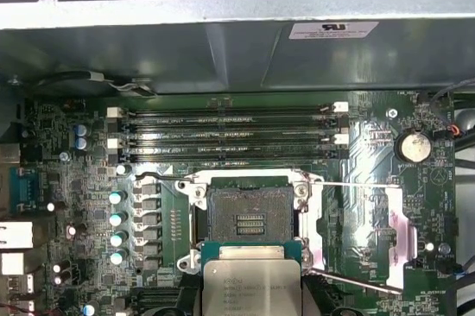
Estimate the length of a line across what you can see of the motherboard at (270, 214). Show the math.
Actual size ≈ 28.6 cm
Endpoints: (42, 224), (454, 207)
Size in the image = √((454 - 42)² + (224 - 207)²) = 412 px
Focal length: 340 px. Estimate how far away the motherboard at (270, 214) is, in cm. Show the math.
Depth = focal length · actual size / size in the image = 340 · 28.6 / 412 = 23.6 cm
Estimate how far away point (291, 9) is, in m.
0.090
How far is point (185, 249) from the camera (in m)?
0.241
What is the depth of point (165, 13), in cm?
9.0
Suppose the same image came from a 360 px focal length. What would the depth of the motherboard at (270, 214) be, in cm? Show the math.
Depth = focal length · actual size / size in the image = 360 · 28.6 / 412 = 25.0 cm
